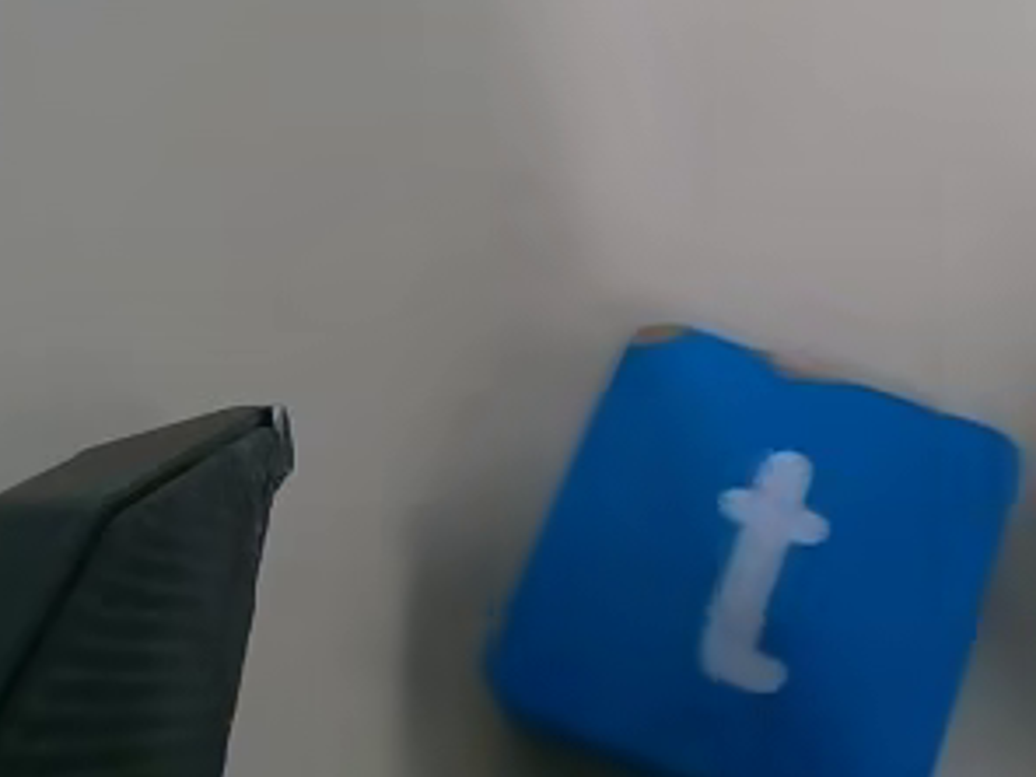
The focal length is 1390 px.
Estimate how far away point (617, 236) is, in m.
0.115
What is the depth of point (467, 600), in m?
0.104
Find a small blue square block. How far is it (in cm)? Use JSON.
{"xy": [743, 607], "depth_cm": 9.5}
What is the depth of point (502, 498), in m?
0.108
